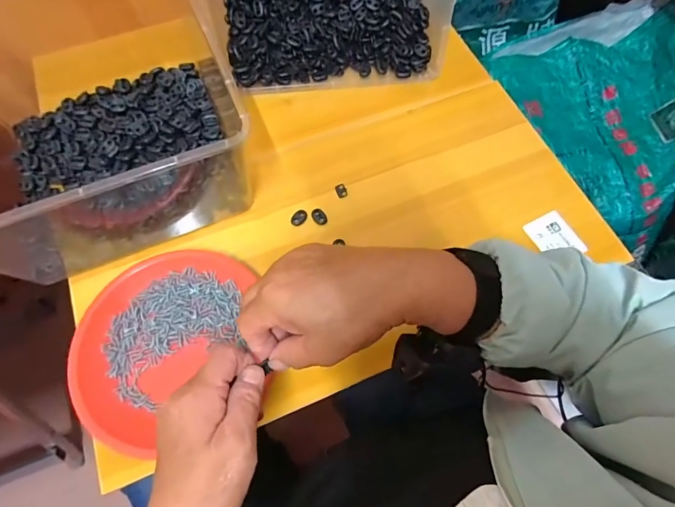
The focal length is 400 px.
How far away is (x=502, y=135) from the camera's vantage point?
501 mm

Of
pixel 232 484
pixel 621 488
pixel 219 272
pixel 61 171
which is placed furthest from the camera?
pixel 61 171

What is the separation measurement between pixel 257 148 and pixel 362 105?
0.156 meters

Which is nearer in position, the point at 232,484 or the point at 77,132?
the point at 232,484

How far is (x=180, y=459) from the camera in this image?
0.243 meters

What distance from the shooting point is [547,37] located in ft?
2.680

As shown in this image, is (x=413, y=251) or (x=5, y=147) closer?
(x=413, y=251)

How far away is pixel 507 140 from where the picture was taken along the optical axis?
1.640 ft

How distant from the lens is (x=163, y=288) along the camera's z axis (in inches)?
16.80

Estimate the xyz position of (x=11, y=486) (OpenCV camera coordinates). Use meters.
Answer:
(-0.642, 0.459, 0.782)

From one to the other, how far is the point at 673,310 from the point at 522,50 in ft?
2.449

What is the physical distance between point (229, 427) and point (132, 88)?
474mm

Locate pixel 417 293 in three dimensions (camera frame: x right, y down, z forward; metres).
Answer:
(0.049, 0.025, 0.241)

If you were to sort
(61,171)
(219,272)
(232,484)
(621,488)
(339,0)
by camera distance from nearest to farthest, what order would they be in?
(621,488), (232,484), (219,272), (61,171), (339,0)

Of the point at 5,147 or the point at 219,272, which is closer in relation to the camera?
the point at 219,272

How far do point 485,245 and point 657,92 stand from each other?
2.646 feet

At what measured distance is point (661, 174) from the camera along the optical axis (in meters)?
0.779

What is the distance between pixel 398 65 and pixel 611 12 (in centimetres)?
57.7

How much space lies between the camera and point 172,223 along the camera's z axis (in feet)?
1.499

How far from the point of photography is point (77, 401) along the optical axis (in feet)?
1.211

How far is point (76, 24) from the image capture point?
0.549 meters

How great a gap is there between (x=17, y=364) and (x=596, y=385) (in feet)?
3.476

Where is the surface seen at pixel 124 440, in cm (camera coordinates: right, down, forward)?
(-19.3, 16.9, 36.0)
